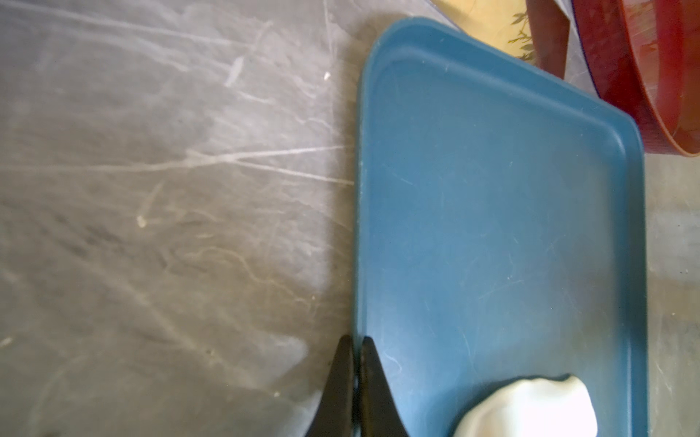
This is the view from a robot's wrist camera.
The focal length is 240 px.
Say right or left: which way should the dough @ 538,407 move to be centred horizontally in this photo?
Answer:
left
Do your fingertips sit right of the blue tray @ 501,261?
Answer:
no
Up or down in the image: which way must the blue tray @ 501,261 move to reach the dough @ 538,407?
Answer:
down
